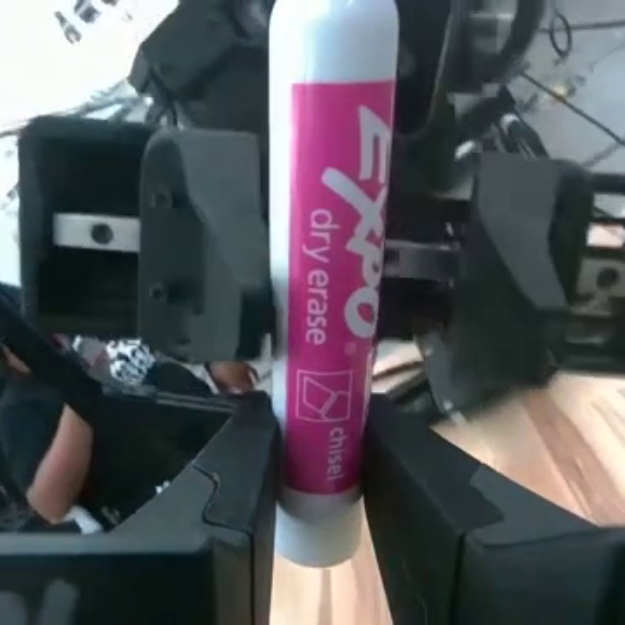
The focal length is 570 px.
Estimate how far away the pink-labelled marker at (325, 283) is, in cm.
9.0
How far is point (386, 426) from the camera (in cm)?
9.0
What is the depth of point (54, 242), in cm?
16.0
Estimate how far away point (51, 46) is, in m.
3.77
